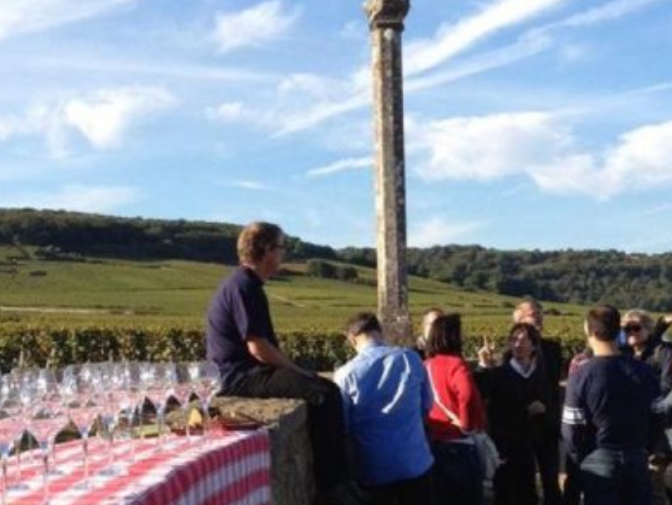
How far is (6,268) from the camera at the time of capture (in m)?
67.1

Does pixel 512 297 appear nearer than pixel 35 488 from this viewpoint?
No

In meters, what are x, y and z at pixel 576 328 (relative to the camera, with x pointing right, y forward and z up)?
(7.73, 35.72, -2.44)

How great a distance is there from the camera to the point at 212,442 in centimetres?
479

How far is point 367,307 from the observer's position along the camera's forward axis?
57507mm

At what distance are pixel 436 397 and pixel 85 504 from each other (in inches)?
159

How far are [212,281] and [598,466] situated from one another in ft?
203

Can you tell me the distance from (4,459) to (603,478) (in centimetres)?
411

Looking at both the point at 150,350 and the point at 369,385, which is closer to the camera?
the point at 369,385

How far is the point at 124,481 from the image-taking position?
145 inches

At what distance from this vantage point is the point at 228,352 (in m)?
6.10

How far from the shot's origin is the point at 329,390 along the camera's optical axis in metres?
6.16

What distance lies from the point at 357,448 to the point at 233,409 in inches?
37.4

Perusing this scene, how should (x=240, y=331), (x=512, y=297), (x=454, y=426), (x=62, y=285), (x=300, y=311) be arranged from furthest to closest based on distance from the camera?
1. (x=512, y=297)
2. (x=62, y=285)
3. (x=300, y=311)
4. (x=454, y=426)
5. (x=240, y=331)

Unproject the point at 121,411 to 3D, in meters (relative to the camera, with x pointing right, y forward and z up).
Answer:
(-0.88, 4.53, -0.65)

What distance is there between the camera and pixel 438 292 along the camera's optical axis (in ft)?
215

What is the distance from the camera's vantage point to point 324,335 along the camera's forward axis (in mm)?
30573

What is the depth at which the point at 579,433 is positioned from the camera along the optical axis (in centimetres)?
706

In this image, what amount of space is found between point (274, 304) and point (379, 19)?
149 ft

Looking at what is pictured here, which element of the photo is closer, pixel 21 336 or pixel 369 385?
pixel 369 385

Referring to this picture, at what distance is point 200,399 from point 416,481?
5.93ft

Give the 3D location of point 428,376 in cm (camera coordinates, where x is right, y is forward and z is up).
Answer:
(55, 662, -74)

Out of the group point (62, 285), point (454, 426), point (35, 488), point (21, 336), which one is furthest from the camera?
point (62, 285)
